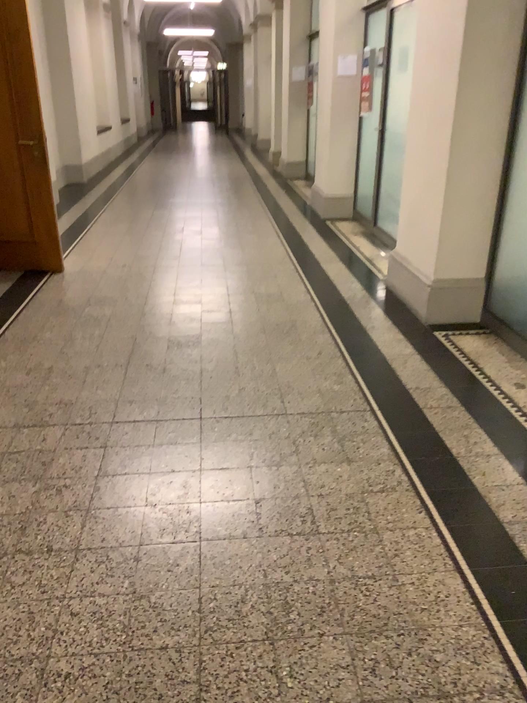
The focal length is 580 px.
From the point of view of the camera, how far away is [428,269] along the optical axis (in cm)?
372

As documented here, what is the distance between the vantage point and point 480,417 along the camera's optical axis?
2682mm

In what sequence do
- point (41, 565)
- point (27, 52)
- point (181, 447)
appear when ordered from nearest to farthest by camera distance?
1. point (41, 565)
2. point (181, 447)
3. point (27, 52)

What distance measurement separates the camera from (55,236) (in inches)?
186

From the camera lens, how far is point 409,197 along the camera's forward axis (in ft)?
13.6

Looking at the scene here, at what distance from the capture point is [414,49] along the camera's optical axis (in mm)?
3891

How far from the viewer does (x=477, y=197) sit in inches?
138

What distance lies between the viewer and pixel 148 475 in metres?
2.29

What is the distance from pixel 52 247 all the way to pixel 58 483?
294cm

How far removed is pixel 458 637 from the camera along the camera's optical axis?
5.28 feet

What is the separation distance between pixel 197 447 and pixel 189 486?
265 millimetres

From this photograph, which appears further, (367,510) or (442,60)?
(442,60)

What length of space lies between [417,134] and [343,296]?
1215 mm

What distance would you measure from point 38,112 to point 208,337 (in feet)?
7.95

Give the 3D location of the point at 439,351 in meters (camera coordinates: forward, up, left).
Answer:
(3.41, -0.04, -1.03)

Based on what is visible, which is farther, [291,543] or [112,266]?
[112,266]

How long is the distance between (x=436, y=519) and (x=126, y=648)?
1108 millimetres

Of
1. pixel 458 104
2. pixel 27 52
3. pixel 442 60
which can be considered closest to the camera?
pixel 458 104

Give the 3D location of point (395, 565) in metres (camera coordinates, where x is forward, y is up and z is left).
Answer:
(1.85, -0.70, -0.42)

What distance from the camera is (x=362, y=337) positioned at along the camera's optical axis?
360cm

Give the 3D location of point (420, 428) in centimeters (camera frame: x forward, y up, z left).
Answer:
(261, -38, -70)

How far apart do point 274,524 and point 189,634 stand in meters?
0.51

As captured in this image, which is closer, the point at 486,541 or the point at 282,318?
the point at 486,541
